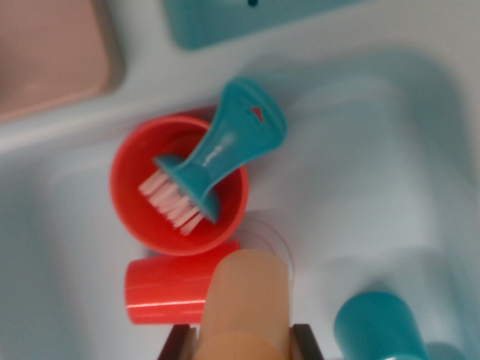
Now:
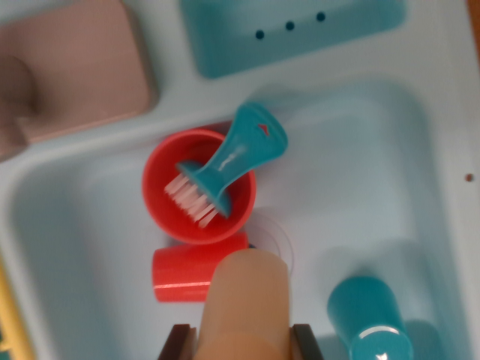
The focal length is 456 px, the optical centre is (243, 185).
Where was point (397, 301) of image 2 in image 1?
[417, 319]
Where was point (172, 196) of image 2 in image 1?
[148, 197]
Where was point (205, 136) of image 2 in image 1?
[187, 124]
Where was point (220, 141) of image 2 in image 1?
[205, 130]
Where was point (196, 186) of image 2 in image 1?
[176, 185]
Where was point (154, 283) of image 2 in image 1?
[127, 302]
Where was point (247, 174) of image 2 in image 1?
[238, 170]
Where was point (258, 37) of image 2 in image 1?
[251, 3]
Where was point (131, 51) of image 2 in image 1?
[86, 11]
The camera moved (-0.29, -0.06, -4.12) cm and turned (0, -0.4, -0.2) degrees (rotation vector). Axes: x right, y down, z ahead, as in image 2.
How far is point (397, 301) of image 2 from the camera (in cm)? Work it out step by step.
Same point in image 1: (417, 319)
Lens distortion: small
Corrected for the turn = (417, 319) rotated by (0, 0.4, 0.2) degrees = (420, 320)
Parallax in x = 420 - 397 = 23 px
Pixels from centre = 420 - 243 = 177 px
Depth = (focal length * move right - pixels from centre * move ahead) / parallax = (456 * (-0.29) - 177 * (-4.12)) / 23 = (-132.24 - (-729.24)) / 23 = 597 / 23 = 26.0 cm
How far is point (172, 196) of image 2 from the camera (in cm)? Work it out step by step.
Same point in image 1: (148, 197)
Lens distortion: small
Corrected for the turn = (148, 197) rotated by (0, 0.4, 0.2) degrees = (151, 197)
Parallax in x = 151 - 172 = -21 px
Pixels from centre = 151 - 243 = -92 px
Depth = (focal length * move right - pixels from centre * move ahead) / parallax = (456 * (-0.29) - (-92) * (-4.12)) / (-21) = (-132.24 - 379.04) / (-21) = -511.28 / (-21) = 24.3 cm
